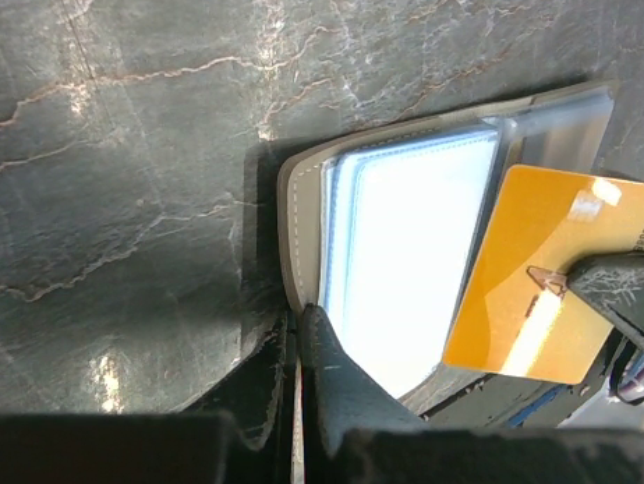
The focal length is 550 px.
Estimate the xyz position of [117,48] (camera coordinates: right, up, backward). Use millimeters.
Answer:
(-35, 33, -93)

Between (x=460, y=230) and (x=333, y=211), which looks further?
(x=460, y=230)

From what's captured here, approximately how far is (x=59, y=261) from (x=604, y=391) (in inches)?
19.01

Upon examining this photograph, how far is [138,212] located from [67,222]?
0.01 m

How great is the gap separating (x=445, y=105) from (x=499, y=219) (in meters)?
0.04

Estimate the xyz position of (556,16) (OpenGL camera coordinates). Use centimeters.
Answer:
(7.5, 7.2, -17.7)

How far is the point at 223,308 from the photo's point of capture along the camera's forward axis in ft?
0.45

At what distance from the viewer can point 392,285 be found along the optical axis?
0.544ft

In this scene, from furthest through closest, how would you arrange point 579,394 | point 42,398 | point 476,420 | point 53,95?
1. point 579,394
2. point 476,420
3. point 42,398
4. point 53,95

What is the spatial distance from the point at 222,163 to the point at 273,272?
0.04 m

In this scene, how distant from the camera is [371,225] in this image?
148mm

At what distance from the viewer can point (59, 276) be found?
105 millimetres

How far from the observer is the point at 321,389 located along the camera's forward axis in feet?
0.29

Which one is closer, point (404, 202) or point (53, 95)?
point (53, 95)

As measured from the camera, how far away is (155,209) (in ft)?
0.37

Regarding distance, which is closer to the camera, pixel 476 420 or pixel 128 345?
pixel 128 345

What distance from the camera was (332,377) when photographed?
0.315ft

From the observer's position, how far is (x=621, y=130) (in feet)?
0.83

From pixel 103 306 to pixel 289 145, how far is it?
0.06 m

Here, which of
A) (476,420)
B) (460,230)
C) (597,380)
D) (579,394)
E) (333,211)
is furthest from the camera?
(597,380)

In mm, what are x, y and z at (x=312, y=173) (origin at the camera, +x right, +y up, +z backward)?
(-2, 16, -129)

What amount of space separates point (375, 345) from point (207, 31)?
0.11 m

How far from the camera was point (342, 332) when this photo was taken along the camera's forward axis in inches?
6.36
